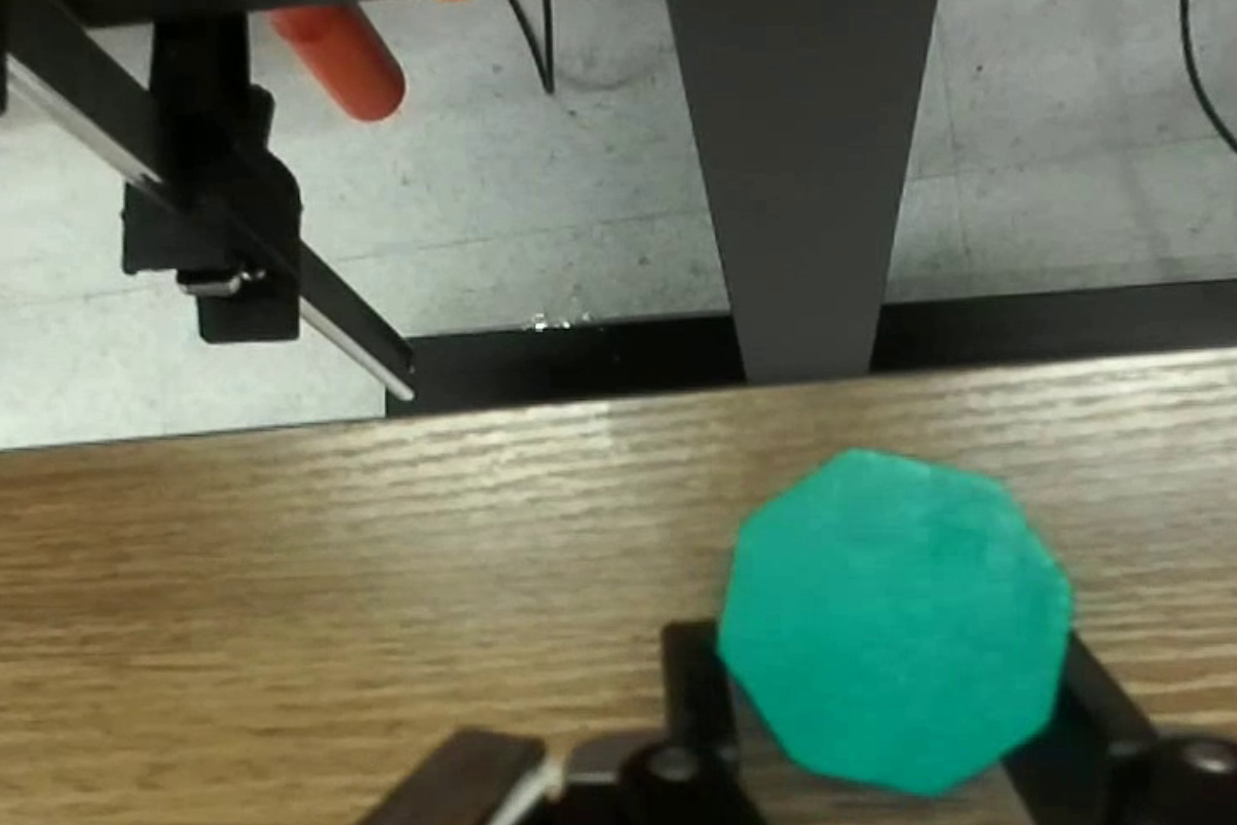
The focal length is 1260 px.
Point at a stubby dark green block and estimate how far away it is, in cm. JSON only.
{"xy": [897, 618], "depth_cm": 14.6}
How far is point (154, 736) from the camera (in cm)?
20.6
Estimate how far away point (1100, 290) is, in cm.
83.4
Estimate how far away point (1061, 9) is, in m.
0.906
